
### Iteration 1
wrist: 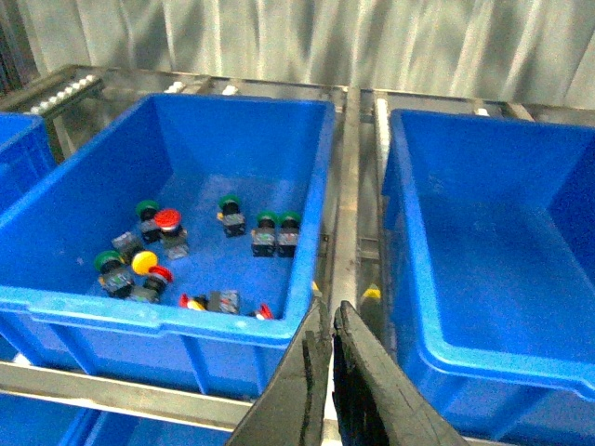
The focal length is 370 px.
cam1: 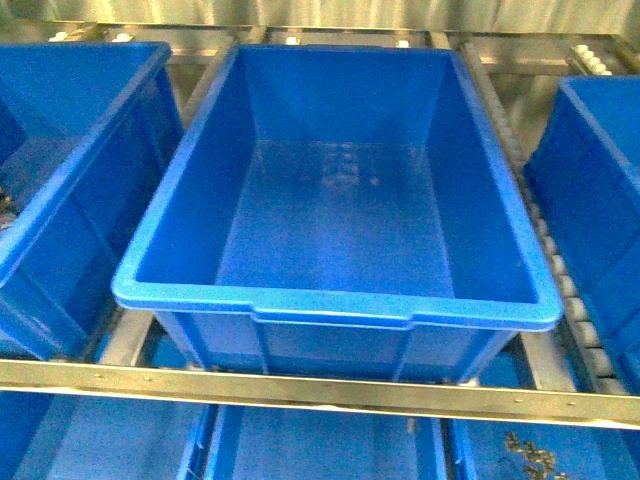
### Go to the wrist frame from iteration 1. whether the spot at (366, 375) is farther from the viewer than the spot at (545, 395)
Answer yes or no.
no

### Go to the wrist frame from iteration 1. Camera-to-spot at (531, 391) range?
Its depth is about 30.3 cm.


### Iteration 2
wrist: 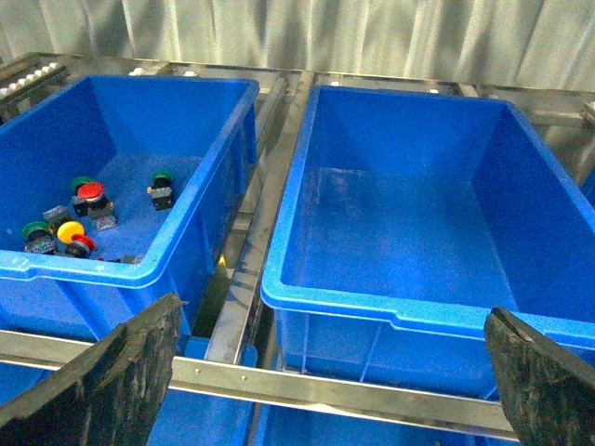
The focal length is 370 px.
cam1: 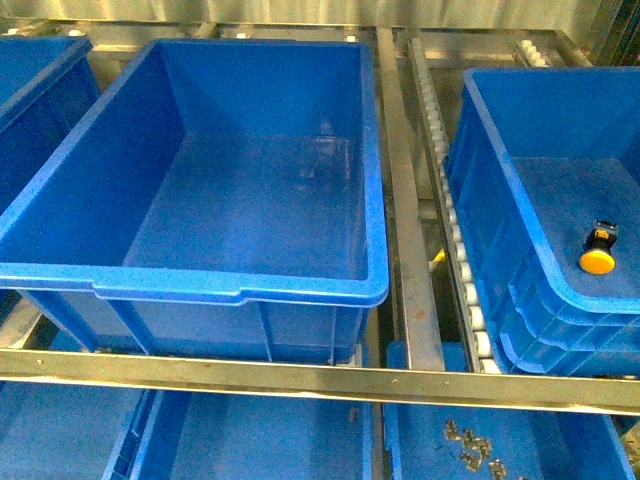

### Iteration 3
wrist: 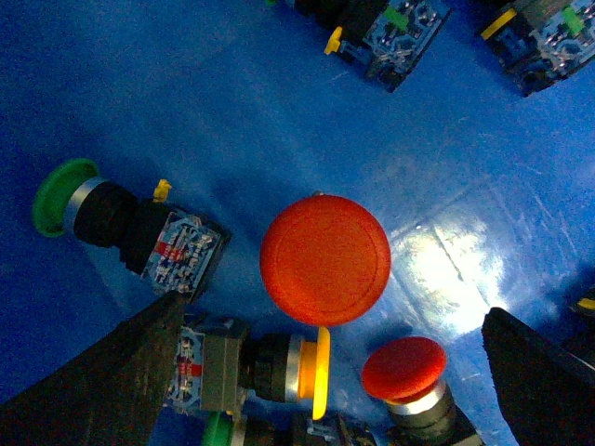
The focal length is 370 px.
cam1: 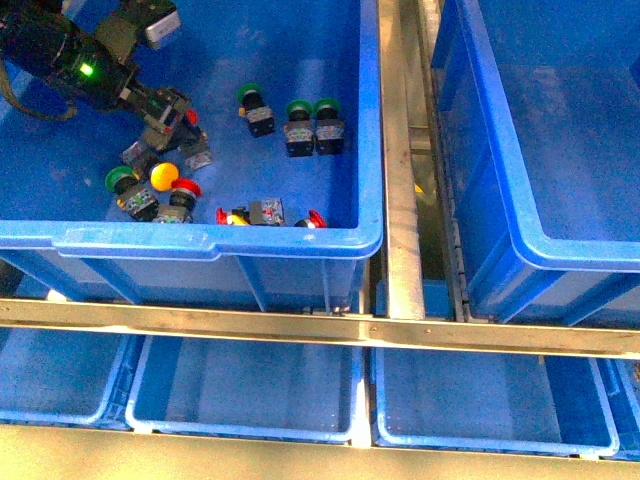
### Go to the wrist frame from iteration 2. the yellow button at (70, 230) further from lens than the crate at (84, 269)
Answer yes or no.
yes

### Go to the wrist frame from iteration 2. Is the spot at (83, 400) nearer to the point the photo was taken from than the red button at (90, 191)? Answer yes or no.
yes

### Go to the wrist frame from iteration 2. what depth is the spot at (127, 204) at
That's 66.7 cm.

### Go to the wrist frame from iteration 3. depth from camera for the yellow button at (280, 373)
Looks like 15.4 cm.

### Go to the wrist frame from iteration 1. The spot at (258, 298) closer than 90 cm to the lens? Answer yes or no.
yes

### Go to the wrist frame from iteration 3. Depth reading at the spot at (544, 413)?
Looks like 7.6 cm.

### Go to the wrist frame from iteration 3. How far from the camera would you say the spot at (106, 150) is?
I'd estimate 18.3 cm.

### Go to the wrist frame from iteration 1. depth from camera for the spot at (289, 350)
I'd estimate 7.7 cm.

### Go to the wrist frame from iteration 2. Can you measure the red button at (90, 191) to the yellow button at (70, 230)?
Roughly 9.2 cm.

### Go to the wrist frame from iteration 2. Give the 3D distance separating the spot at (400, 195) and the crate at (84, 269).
It's about 55.5 cm.

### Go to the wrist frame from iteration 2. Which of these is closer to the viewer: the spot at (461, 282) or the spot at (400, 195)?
The closer one is the spot at (461, 282).

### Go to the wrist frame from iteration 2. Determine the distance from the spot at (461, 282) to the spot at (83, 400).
Close to 56.1 cm.

